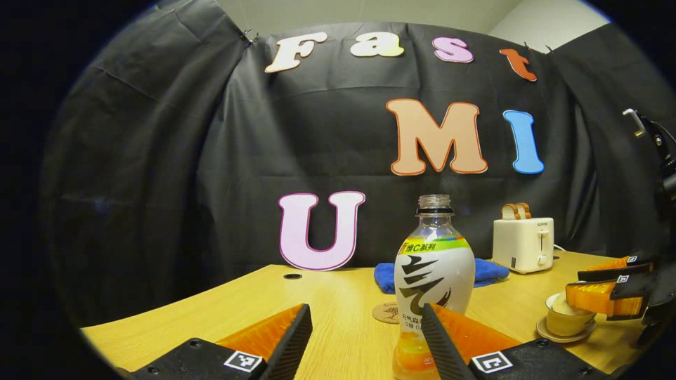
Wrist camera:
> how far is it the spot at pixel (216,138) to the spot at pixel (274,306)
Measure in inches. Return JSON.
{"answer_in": 29.8}
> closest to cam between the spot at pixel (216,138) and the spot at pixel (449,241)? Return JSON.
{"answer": "spot at pixel (449,241)"}
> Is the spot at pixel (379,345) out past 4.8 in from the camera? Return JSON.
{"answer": true}
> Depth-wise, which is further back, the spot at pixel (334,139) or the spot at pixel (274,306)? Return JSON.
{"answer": "spot at pixel (334,139)"}
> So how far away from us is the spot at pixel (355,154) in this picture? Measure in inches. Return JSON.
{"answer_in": 28.2}
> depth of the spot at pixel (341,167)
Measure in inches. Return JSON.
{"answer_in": 28.4}
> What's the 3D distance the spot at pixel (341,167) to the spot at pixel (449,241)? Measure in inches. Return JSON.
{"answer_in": 23.4}
